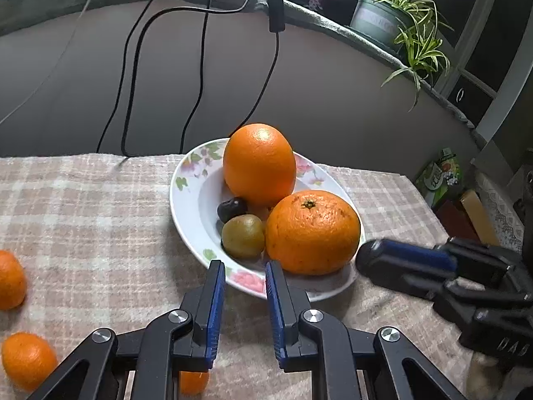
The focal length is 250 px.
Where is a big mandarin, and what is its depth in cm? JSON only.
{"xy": [258, 158], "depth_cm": 19.6}
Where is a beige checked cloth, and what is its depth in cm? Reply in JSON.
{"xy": [102, 253], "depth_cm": 16.2}
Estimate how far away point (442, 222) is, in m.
0.66
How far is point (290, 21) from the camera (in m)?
0.29
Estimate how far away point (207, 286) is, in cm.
9.7
